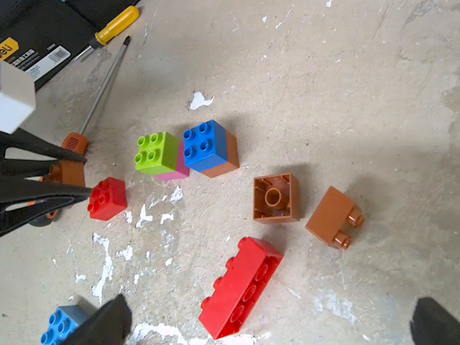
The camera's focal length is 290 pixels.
To set a cup at the far left of the pair in the image, next to which object should it go, the blue cube @ (204, 146) or the red cube @ (106, 203)? the red cube
Scanning the photo from its right edge to its left, does the centre come before or after the red cube @ (106, 203)? before
